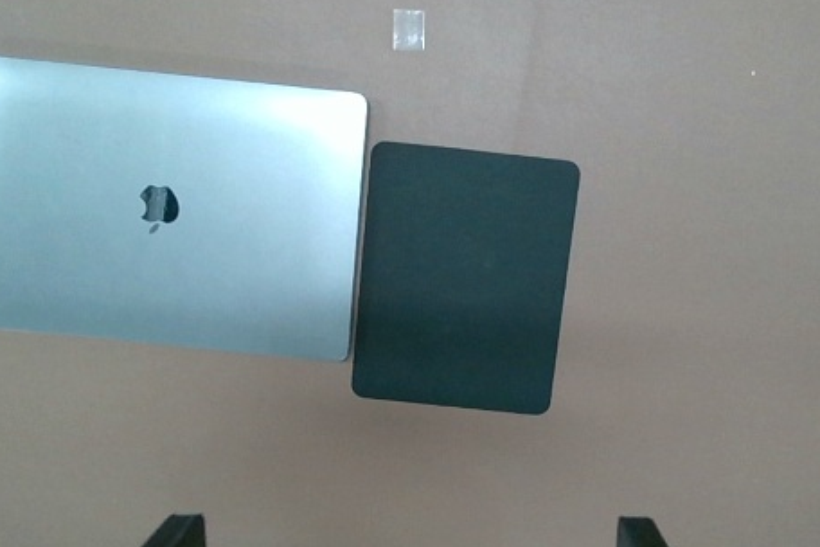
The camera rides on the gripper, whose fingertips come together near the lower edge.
For alignment with the laptop at (150, 207), would you move the gripper left or right?
[A] right
[B] left
B
Gripper vs the laptop at (150, 207) in the camera picture: move up or move down to point straight at it?
[A] down
[B] up
B
remaining gripper advance to the laptop at (150, 207)?
[A] 37.8 centimeters
[B] 18.6 centimeters
A
